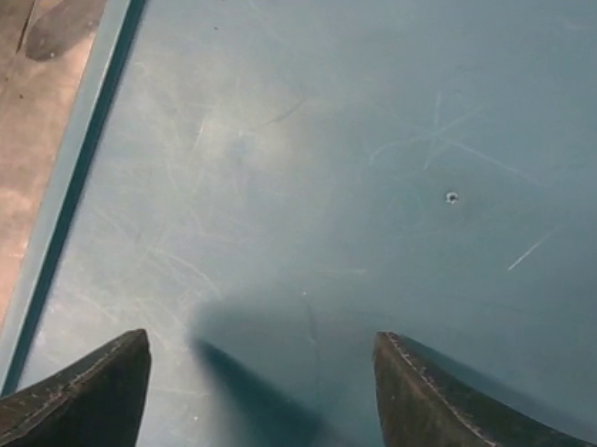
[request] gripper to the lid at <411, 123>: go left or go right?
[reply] Right!
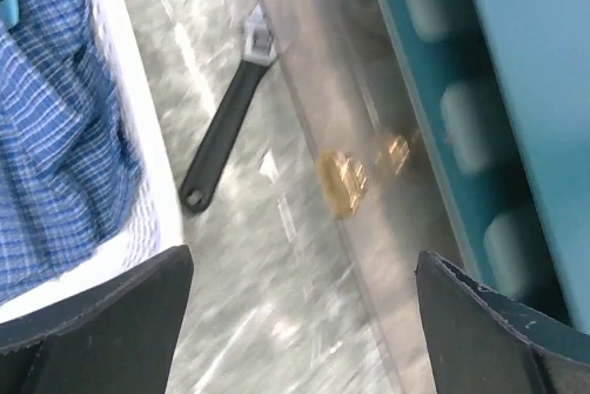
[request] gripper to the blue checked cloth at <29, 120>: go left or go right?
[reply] Left!
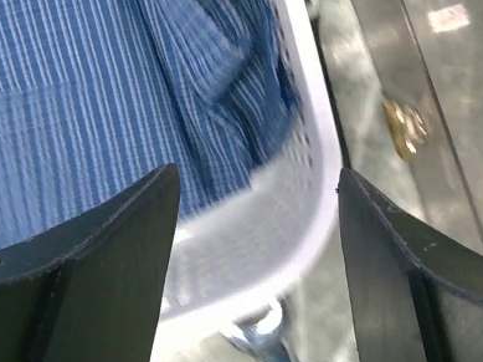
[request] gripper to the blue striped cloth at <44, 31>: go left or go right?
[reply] Left!
